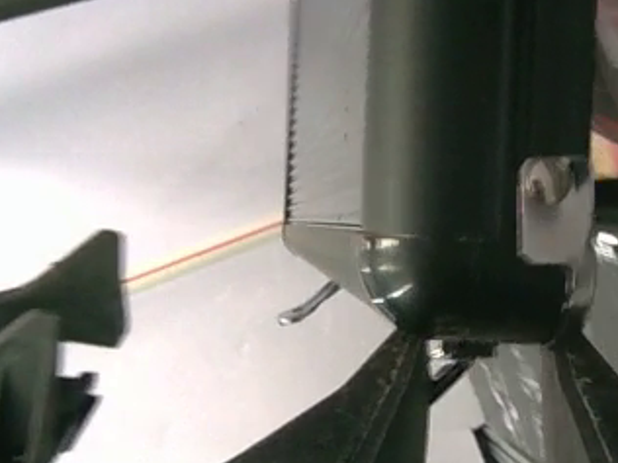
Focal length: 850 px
Where along the depth axis is point (x=353, y=24), counting from the camera?
~13.0 cm.
Point (x=353, y=24) and point (x=65, y=153): distance?
~81.6 cm.
What distance is point (x=253, y=81) from the camera at?
~92.3 cm.
Who is nearer to the camera, point (x=341, y=153) or point (x=446, y=430)?
Point (x=341, y=153).
Tell me the distance from the camera to point (x=65, y=153).
~90.8 cm.
Please tell me the depth of point (x=515, y=38) as seen from the camera.
~10.9 cm.
